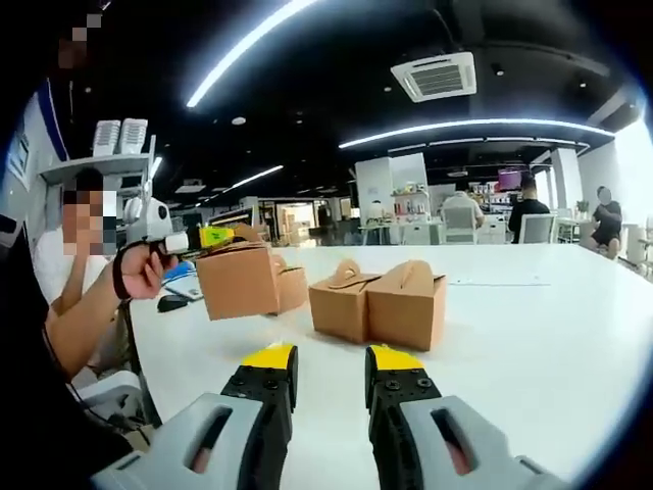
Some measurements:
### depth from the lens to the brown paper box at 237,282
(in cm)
24.1

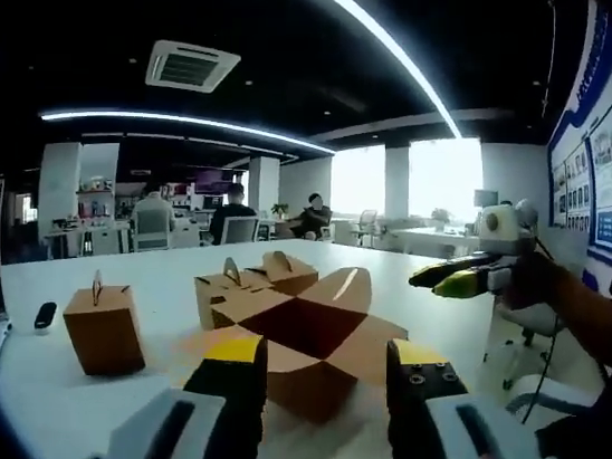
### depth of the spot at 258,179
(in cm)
562.8

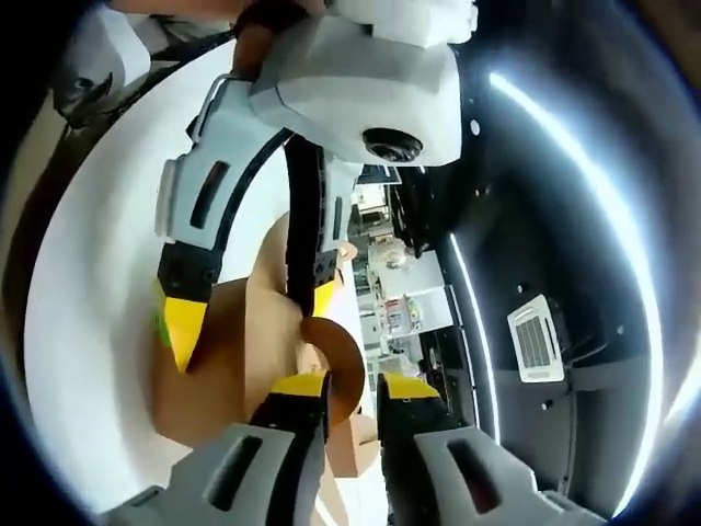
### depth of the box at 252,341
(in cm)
9.8

